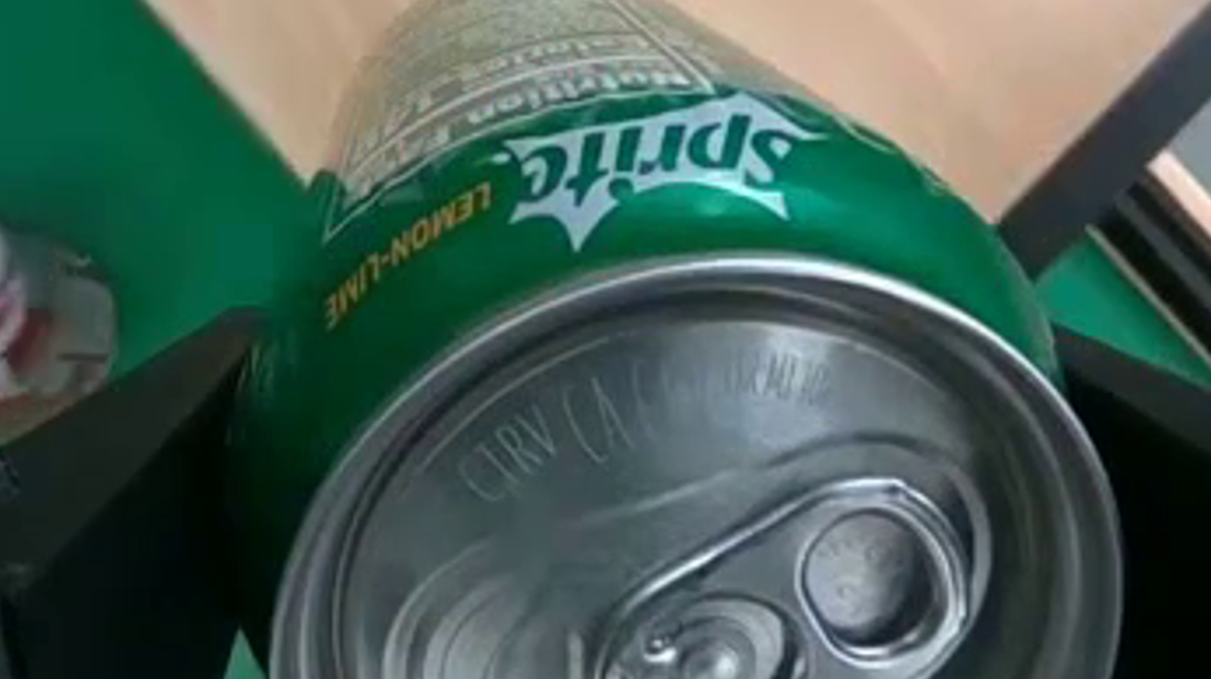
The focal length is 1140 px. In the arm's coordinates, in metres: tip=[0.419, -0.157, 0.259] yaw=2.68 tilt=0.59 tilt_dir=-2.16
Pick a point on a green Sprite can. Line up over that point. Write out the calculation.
Green Sprite can: pixel (673, 502)
Spot straight below the gripper: (656, 366)
Offset right in the picture ≈ -0.007 m
Offset up in the picture ≈ -0.010 m
Picture right, in the arm's axes = (cos(yaw), sin(yaw)) = (cos(2.68), sin(2.68)) = (-0.895, 0.445)
Picture up, in the arm's axes = (-sin(yaw), cos(yaw)) = (-0.445, -0.895)
Move = offset right * picture right + offset up * picture up = -0.007 * (-0.895, 0.445) + (-0.010) * (-0.445, -0.895) = (0.011, 0.006) m
Goal = tip + move = (0.419, -0.157) + (0.011, 0.006) = (0.430, -0.151) m
Distance to move = sqrt(0.011^2 + 0.006^2) = 0.013 m
Lined up before moving (within 0.02 m)? 0.013 < 0.02, so yes
